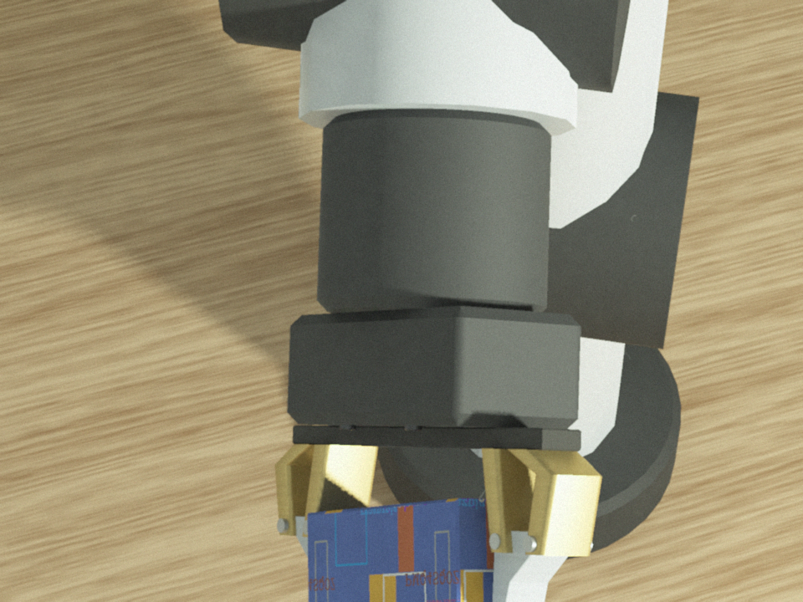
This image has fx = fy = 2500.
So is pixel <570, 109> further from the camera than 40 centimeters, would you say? yes
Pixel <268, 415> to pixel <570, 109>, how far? 47.7 centimeters
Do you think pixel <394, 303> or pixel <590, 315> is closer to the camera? pixel <394, 303>
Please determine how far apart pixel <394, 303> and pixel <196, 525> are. 45.2 centimeters
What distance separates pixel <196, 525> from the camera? 113.7 centimeters
